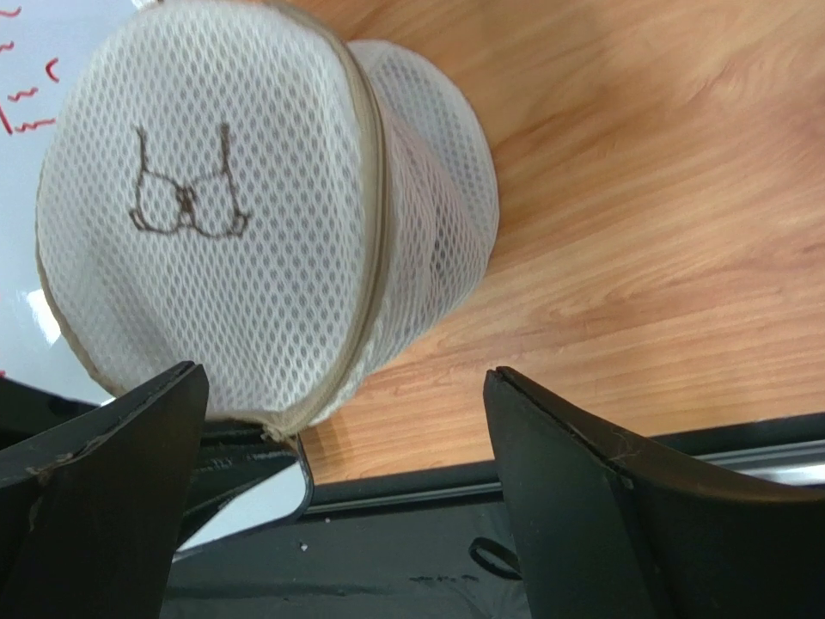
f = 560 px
Prompt: If one sentence says the laundry bag located at [269, 211] is not left of centre and another says the laundry bag located at [269, 211] is not right of centre, which sentence is correct, the first or the second?
[A] the second
[B] the first
Response: A

Prompt: Would lifting the laundry bag located at [269, 211] straight up in the picture leave it on the right side of the image?
[A] no
[B] yes
Response: A

